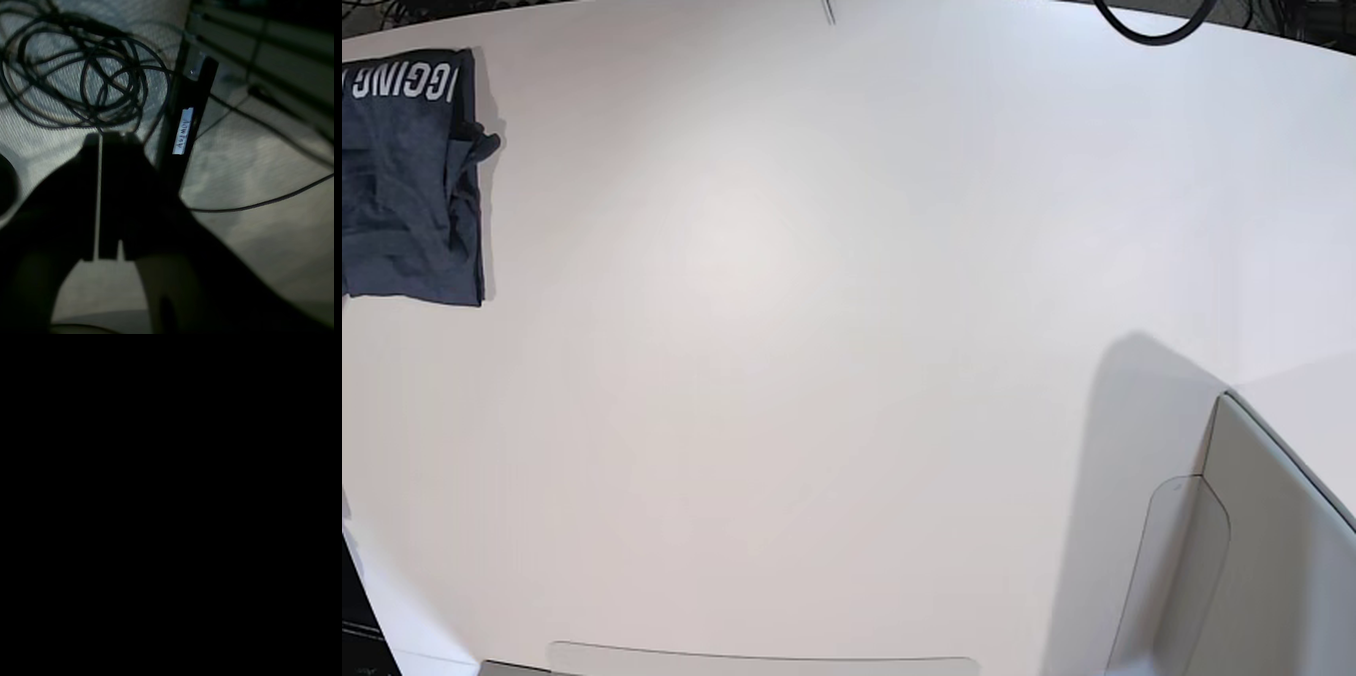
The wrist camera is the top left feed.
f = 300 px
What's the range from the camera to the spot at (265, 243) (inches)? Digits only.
11.5

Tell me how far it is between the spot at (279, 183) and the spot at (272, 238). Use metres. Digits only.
0.057

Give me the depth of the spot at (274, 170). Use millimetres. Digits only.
256

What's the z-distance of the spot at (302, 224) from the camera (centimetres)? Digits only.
28.6

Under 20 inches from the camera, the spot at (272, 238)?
yep

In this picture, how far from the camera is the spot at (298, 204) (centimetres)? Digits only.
27.4

